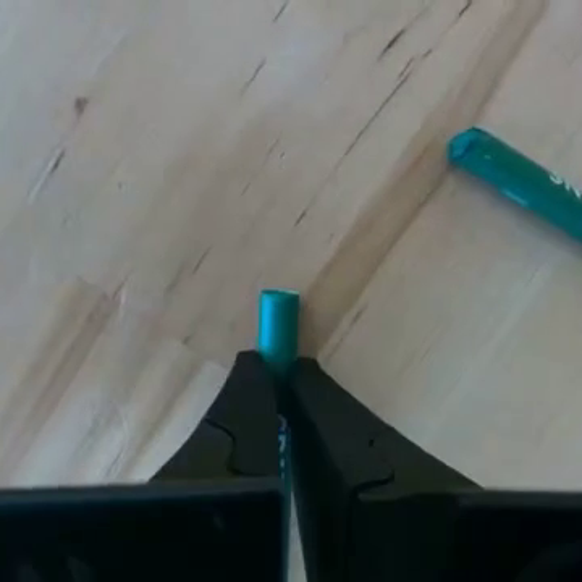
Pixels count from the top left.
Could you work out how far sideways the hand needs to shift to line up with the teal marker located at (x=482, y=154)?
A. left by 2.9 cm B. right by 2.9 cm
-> B
